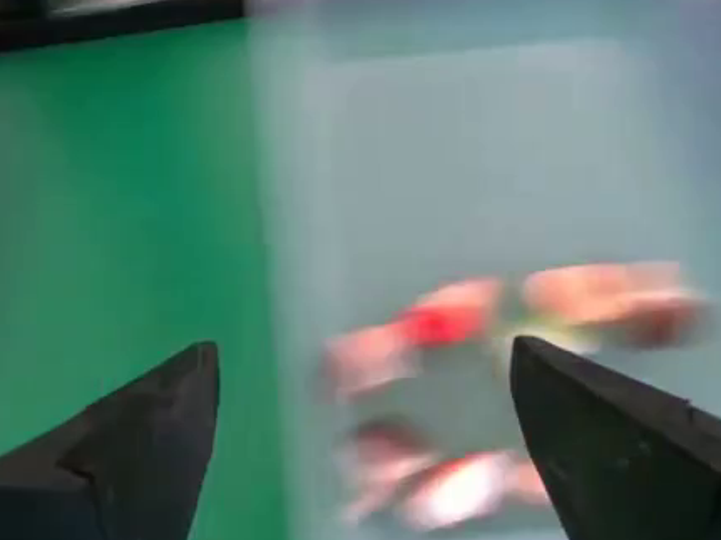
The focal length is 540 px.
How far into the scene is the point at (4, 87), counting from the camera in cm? 30.0 centimetres
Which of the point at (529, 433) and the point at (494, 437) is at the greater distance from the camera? The point at (494, 437)
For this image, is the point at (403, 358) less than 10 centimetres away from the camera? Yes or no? No
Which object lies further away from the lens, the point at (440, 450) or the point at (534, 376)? The point at (440, 450)
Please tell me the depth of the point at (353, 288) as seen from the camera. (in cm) 26.2 centimetres
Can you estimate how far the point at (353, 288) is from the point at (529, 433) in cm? 16.5 centimetres
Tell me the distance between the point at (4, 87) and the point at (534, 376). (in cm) 33.7 centimetres
